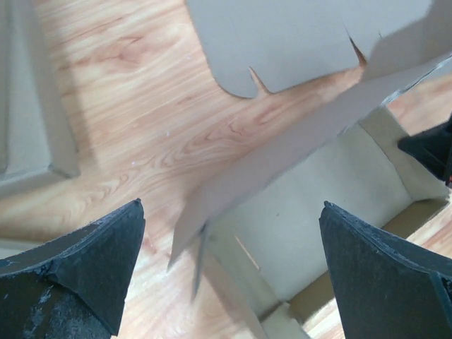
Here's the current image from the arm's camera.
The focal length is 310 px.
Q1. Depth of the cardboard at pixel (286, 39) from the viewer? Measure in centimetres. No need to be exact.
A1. around 50 centimetres

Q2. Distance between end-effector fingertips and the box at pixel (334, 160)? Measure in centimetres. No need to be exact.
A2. around 36 centimetres

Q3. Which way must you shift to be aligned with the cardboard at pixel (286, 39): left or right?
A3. right

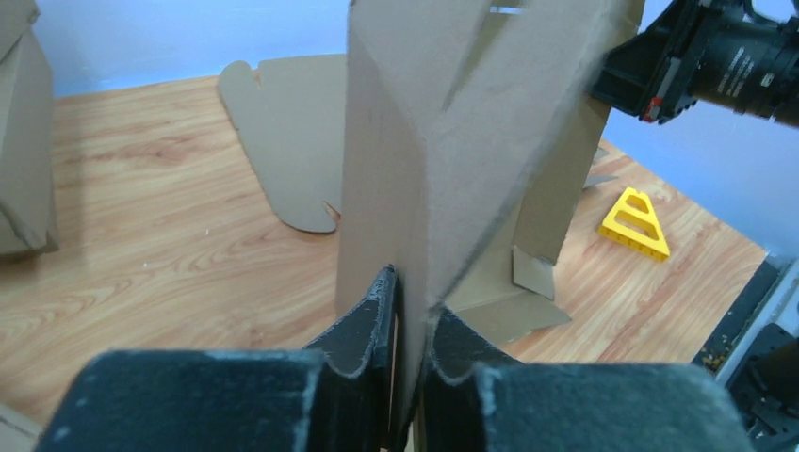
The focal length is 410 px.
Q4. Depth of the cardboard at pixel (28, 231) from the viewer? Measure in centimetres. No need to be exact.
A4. around 30 centimetres

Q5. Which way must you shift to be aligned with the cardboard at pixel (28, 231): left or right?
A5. left

